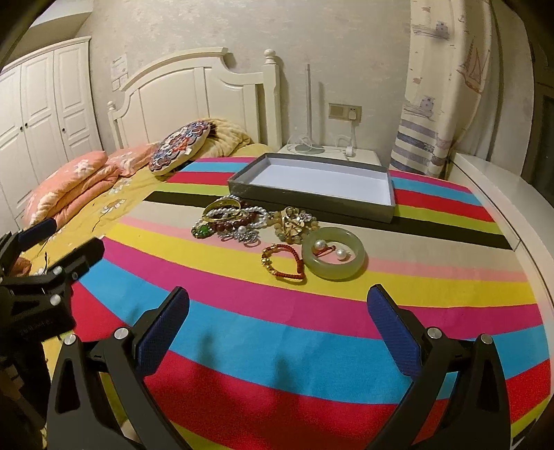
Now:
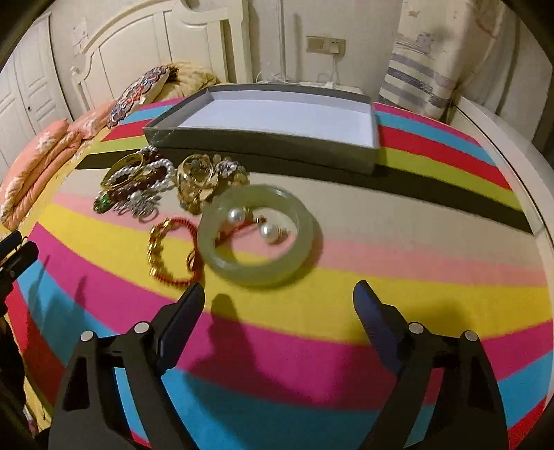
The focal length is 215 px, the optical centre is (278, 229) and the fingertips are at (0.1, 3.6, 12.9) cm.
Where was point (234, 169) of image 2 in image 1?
[311, 218]
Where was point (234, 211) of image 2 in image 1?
[319, 242]
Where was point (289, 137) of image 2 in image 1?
[339, 199]
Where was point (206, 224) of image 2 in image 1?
[306, 248]
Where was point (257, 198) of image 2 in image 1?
[329, 236]
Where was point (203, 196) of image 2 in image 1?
[295, 233]
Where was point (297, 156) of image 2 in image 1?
[342, 212]
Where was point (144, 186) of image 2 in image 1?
[246, 223]
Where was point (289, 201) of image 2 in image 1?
[351, 237]
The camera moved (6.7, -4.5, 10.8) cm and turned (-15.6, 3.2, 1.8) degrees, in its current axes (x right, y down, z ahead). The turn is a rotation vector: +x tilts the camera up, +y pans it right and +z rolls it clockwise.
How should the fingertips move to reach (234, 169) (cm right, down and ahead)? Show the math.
Same point in image 1: (311, 218)
Lens distortion: small
Without the rotation = (311, 218) rotated by (15.6, -3.2, -1.8) degrees = (299, 156)
Shift in x = 299 - 234 = 65 px
Pixels from centre = 299 - 278 = 21 px
Depth = (focal length · move right - pixels from centre · move ahead) / shift = (215 · 6.7 - 21 · 10.8) / 65 = (1440.5 - 226.8) / 65 = 1213.7 / 65 = 18.7 cm
Right of the camera ≈ -4.0 cm
Down from the camera ≈ -5.5 cm
Offset = (right, down, depth) - fingertips = (-4.0, -5.5, 18.7) - (0.1, 3.6, 12.9) = (-4.1, -9.1, 5.8) cm
Between the fingers? no
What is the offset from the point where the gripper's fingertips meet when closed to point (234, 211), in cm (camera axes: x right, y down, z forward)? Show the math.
Same point in image 1: (319, 242)
Lens distortion: small
Without the rotation = (319, 242) rotated by (15.6, -3.2, -1.8) degrees = (307, 182)
Shift in x = 307 - 234 = 73 px
Pixels from centre = 307 - 278 = 29 px
Depth = (focal length · move right - pixels from centre · move ahead) / shift = (215 · 6.7 - 29 · 10.8) / 73 = (1440.5 - 313.2) / 73 = 1127.3 / 73 = 15.4 cm
Right of the camera = (x - centre x) · depth / focal length = (234 - 278) · 15.4 / 215 = -3.2 cm
Down from the camera = (y - centre y) · depth / focal length = (211 - 229) · 15.4 / 215 = -1.3 cm
Offset = (right, down, depth) - fingertips = (-3.2, -1.3, 15.4) - (0.1, 3.6, 12.9) = (-3.3, -4.9, 2.5) cm
Between the fingers? no
